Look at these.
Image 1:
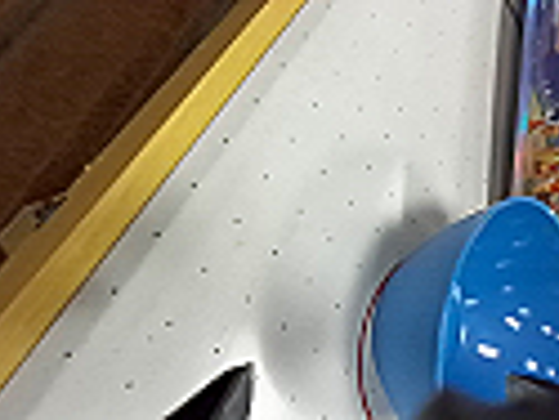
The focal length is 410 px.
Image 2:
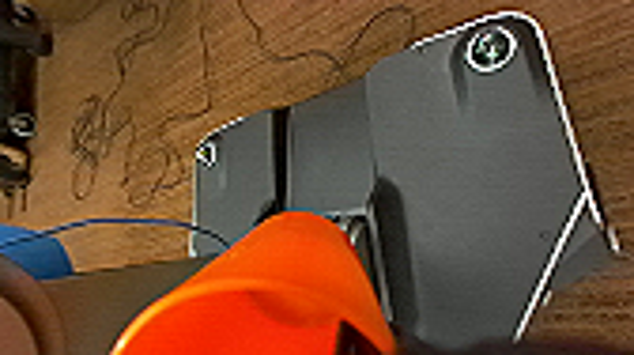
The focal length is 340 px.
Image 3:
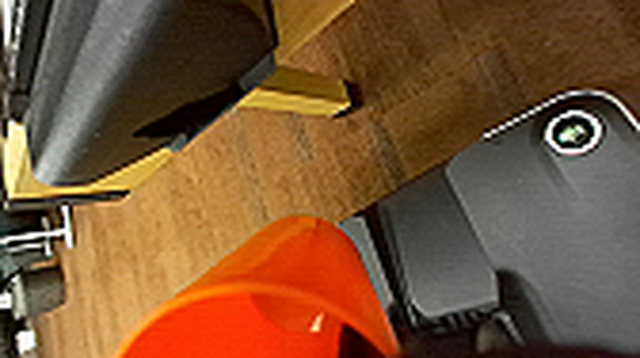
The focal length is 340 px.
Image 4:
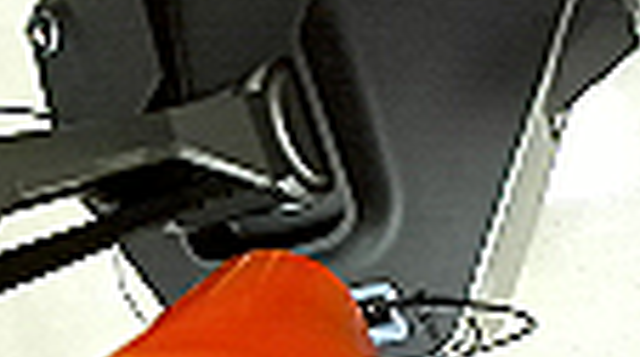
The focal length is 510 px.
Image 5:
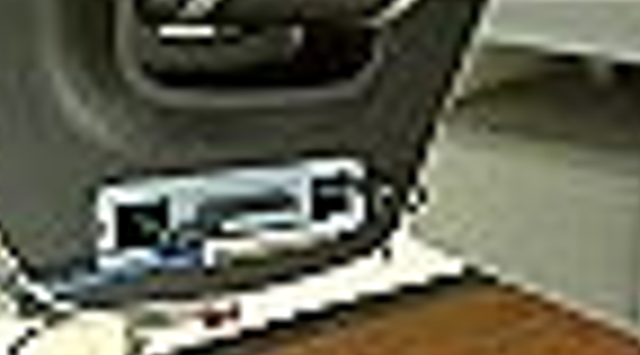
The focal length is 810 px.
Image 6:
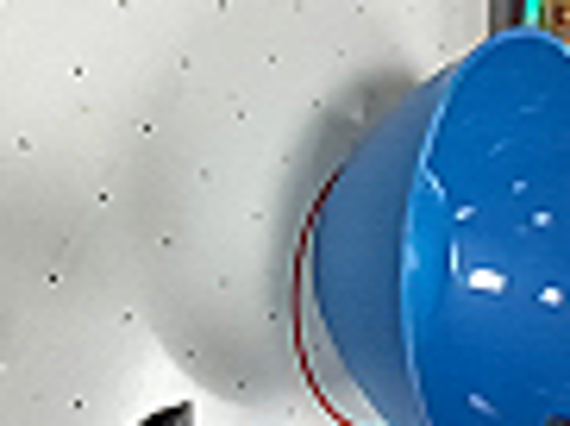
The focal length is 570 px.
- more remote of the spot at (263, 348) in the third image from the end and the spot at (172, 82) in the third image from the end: the spot at (172, 82) in the third image from the end
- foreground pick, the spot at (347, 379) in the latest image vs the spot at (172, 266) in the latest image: the spot at (172, 266) in the latest image
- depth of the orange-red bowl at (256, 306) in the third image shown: 15.7 cm
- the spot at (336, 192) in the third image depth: 109.6 cm
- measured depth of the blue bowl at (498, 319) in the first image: 26.8 cm
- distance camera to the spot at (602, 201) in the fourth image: 67.1 cm
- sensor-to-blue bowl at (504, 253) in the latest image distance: 26.5 cm
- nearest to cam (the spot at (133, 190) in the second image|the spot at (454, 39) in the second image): the spot at (454, 39) in the second image
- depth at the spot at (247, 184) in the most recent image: 20.1 cm
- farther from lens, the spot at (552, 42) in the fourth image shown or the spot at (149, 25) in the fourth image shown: the spot at (149, 25) in the fourth image shown
